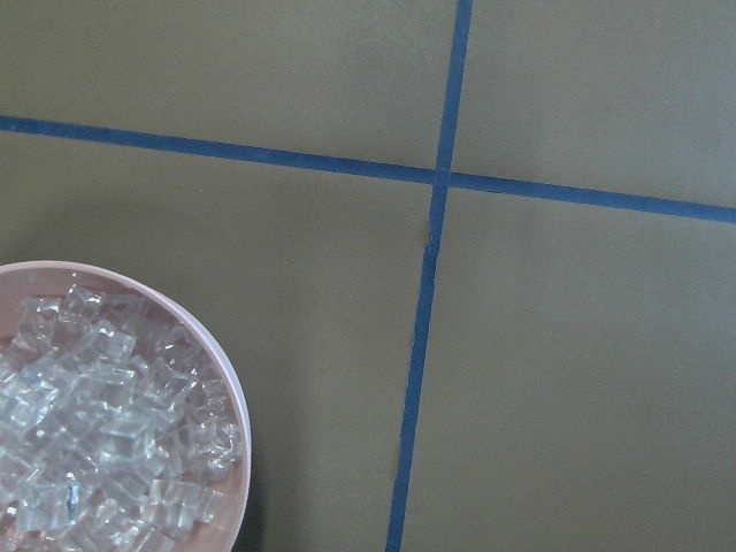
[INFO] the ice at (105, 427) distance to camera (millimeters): 300
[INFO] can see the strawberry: No
